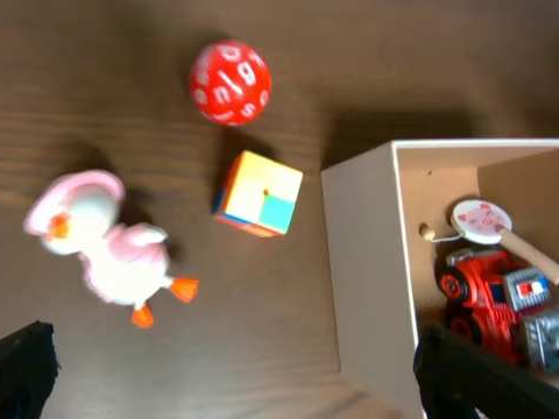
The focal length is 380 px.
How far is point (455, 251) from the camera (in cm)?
35.2
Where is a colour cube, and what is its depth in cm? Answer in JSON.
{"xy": [256, 199], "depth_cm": 27.5}
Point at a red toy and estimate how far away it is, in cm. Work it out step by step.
Location: (231, 77)
Opposite edges: (230, 41), (230, 125)
Size in the image = 125 - 41 = 84 px
Actual size ~ 6.0 cm
Depth = focal length * actual size / size in the image = 380 * 6.0 / 84 = 27.1 cm
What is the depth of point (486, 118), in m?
0.40
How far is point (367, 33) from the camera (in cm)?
37.5
